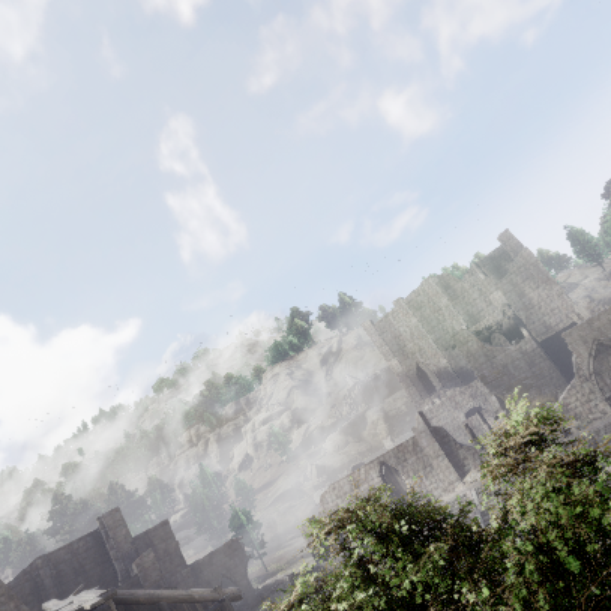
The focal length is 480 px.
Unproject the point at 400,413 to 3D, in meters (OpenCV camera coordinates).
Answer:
(14.98, 17.73, 78.67)

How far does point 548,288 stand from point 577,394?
21.5 meters

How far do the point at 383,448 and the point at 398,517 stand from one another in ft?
221

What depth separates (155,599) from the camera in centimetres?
1887

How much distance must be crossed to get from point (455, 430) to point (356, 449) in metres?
29.2

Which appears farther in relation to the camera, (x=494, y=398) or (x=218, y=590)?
(x=494, y=398)

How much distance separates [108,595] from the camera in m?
16.1

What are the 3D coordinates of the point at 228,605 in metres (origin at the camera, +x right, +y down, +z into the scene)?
(-3.39, 13.13, 20.32)

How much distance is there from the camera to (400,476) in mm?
40525

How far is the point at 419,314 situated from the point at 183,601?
46.4 m

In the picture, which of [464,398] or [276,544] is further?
[276,544]

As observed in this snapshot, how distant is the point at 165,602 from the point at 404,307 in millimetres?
46917

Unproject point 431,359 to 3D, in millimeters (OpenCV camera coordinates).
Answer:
(14996, 6714, 59305)

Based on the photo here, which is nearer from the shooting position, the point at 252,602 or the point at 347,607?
the point at 347,607

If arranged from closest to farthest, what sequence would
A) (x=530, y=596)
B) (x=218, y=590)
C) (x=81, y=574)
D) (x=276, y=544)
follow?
(x=530, y=596) < (x=218, y=590) < (x=81, y=574) < (x=276, y=544)

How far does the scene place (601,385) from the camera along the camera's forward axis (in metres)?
34.6

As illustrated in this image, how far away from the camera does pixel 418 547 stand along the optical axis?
6.67 m

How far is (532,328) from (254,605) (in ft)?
132

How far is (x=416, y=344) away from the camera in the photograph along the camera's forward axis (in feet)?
198

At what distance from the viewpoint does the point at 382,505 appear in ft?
26.3

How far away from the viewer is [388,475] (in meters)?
41.0

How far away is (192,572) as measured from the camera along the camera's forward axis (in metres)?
43.0

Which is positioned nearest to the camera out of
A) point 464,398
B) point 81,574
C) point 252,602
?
point 81,574
